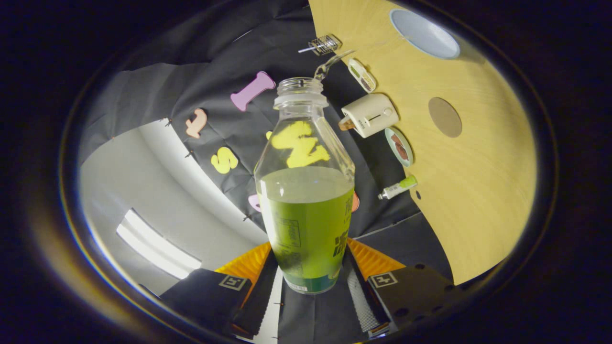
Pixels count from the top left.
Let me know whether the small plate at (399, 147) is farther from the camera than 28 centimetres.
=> Yes
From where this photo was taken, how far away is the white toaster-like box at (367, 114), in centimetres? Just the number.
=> 50.1
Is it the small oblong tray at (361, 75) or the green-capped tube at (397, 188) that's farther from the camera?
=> green-capped tube
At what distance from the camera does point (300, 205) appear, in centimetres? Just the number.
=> 7.2
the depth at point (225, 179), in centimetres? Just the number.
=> 114.4
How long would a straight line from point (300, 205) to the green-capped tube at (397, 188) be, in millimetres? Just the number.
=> 761
